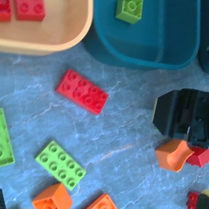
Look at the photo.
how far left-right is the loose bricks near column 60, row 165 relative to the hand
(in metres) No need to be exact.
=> left by 0.05 m
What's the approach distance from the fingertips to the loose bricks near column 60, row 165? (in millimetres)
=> ~154 mm
